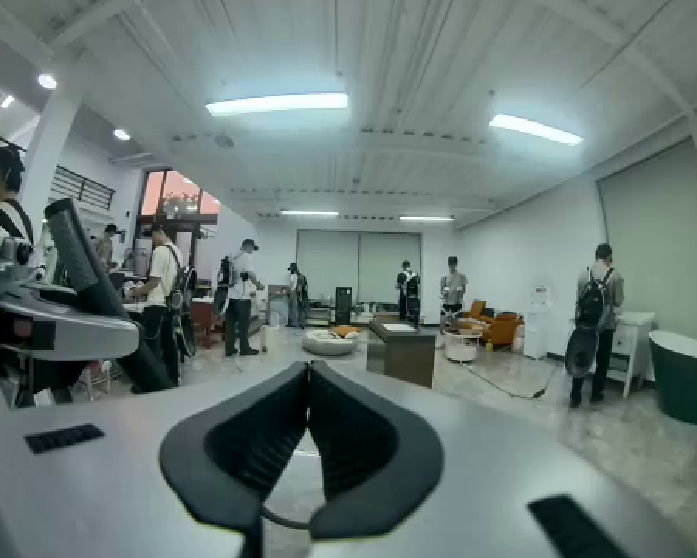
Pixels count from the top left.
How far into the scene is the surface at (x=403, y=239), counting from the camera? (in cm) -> 597.2 cm
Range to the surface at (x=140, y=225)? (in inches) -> 233.0 in
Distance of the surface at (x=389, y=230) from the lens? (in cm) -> 584.0 cm
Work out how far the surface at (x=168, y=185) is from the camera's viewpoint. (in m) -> 5.975 m
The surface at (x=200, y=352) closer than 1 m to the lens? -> nope
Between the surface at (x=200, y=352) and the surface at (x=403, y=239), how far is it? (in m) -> 5.120 m
